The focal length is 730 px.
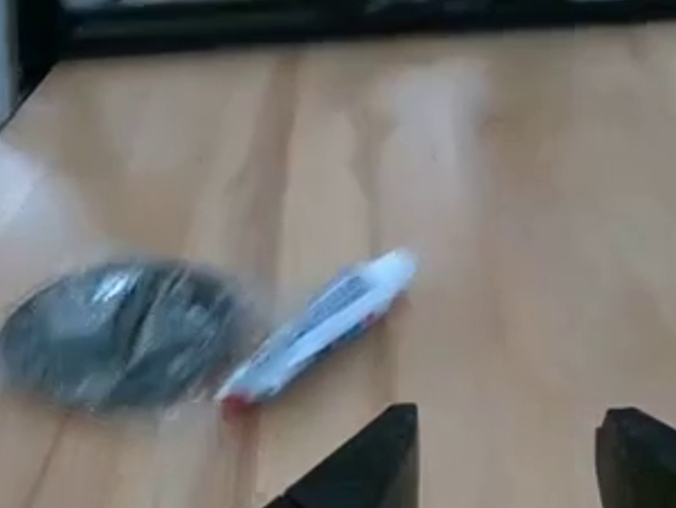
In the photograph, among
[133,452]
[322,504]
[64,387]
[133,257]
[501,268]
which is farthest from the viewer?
[133,257]

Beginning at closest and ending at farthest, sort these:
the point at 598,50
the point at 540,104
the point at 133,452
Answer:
the point at 133,452
the point at 540,104
the point at 598,50

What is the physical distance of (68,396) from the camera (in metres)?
0.270

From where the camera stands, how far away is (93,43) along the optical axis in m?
0.563

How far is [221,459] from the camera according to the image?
243 mm

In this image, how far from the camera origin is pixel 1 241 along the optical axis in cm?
37.2

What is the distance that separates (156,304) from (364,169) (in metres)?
0.147

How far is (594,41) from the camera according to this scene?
1.712 ft

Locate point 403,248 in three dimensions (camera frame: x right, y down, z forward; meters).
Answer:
(0.030, -0.002, 0.333)

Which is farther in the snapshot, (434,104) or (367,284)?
(434,104)

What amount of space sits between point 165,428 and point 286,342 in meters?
0.051

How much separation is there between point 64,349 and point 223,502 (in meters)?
0.095

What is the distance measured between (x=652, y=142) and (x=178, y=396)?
286 millimetres

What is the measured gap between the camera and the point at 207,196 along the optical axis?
1.275 ft

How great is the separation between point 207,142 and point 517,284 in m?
0.218

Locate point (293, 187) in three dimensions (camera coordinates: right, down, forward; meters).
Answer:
(-0.022, -0.033, 0.387)

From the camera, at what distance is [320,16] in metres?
0.554

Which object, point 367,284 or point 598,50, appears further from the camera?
point 598,50

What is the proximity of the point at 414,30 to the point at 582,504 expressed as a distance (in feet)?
1.385

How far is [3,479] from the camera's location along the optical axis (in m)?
0.247

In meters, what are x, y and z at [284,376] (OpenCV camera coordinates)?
(-0.018, 0.043, 0.255)

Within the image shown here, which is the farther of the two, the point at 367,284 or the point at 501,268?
the point at 501,268

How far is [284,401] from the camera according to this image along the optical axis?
26.2 cm
